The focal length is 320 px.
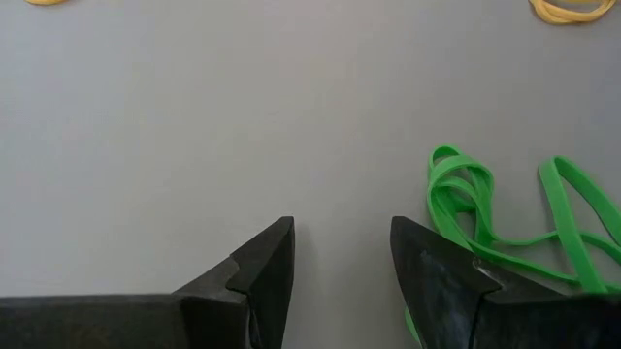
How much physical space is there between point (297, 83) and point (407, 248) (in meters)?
0.093

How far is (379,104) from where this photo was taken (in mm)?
141

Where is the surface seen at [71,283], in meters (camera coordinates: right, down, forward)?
(-0.092, 0.040, 0.118)

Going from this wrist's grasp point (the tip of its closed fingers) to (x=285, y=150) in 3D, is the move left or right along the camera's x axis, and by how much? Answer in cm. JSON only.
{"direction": "left", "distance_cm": 2.2}

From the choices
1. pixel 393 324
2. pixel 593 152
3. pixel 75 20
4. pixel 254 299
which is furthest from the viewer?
pixel 75 20

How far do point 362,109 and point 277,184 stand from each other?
0.051 m

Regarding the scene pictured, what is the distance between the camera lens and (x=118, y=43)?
0.160m

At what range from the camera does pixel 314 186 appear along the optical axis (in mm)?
128

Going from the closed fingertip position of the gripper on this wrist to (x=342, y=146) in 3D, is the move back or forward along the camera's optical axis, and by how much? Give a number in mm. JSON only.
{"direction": "forward", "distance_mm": 25}

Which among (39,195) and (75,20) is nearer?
(39,195)

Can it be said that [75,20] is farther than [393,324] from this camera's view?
Yes

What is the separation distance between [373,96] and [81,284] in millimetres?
141

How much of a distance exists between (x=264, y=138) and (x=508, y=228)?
10.5cm

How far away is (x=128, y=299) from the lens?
0.036 metres

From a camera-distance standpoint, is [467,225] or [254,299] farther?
[467,225]

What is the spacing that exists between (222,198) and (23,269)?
80 mm

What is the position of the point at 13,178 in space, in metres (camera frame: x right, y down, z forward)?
(-0.130, 0.000, 0.134)

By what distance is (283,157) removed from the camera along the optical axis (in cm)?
13.3

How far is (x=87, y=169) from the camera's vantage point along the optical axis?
0.135m

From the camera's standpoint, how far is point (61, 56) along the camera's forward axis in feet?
0.519

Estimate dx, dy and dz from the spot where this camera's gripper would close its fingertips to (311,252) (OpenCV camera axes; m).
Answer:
(-0.011, 0.009, 0.009)

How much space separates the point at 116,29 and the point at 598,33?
0.242 m

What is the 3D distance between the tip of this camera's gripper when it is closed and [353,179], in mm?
27

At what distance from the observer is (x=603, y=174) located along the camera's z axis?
0.126 m

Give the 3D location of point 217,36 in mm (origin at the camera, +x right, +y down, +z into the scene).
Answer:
(-49, -72, 160)

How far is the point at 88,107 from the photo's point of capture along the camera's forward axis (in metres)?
0.146

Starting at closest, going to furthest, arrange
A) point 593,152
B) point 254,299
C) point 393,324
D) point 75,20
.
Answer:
point 254,299 < point 393,324 < point 593,152 < point 75,20
